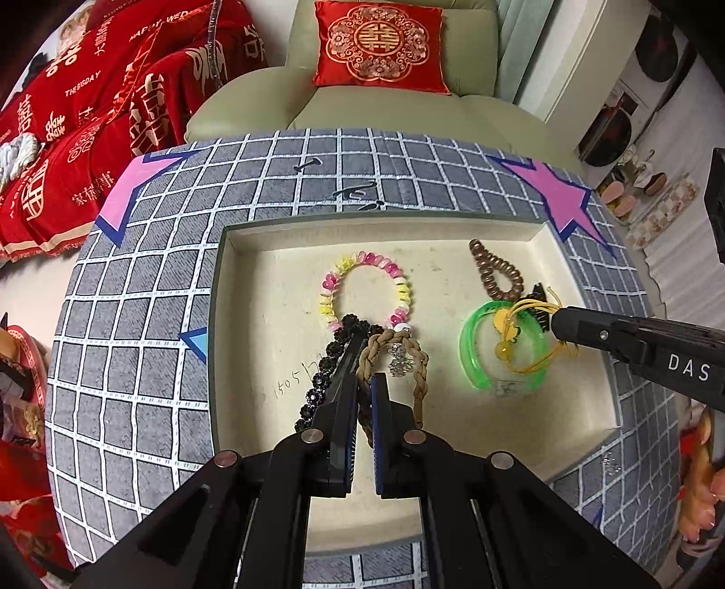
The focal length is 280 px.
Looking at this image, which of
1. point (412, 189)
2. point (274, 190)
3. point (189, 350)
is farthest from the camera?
point (412, 189)

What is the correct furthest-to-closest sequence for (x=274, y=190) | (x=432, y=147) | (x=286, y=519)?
(x=432, y=147)
(x=274, y=190)
(x=286, y=519)

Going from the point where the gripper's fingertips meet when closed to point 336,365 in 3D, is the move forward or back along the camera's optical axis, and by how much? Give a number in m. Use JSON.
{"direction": "forward", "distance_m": 0.030}

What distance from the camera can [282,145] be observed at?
0.277 metres

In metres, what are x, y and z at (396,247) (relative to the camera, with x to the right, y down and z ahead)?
(0.025, -0.050, 0.221)

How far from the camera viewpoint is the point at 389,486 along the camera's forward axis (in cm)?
6.1

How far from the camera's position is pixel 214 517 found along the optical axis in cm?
4.1

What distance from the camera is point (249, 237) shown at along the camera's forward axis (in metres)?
0.189

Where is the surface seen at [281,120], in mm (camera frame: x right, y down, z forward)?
(-170, -380, 448)

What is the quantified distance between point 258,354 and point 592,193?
56.9 centimetres

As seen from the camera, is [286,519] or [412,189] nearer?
[286,519]

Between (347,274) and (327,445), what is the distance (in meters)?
0.146

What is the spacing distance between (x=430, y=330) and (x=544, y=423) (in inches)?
4.78

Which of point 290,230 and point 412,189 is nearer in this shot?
point 290,230

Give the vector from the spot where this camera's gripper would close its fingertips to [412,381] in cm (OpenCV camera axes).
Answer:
(3.0, 1.2, 4.5)

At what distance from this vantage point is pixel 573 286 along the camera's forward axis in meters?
0.204

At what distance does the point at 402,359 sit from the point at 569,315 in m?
0.111

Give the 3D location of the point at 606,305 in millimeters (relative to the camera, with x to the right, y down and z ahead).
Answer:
(283, -6, 239)

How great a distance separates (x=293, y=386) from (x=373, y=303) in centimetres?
7.9

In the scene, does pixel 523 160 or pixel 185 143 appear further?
pixel 185 143

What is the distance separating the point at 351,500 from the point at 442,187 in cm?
29.1

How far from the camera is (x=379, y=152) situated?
0.926 feet

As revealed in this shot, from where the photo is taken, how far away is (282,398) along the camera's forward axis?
162 millimetres

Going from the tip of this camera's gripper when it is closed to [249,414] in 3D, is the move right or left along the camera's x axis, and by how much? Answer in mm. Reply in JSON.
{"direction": "left", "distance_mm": 72}

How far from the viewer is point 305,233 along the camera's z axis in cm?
19.9

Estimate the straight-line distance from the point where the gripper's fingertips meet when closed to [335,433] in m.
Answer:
0.055

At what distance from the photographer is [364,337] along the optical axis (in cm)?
16.9
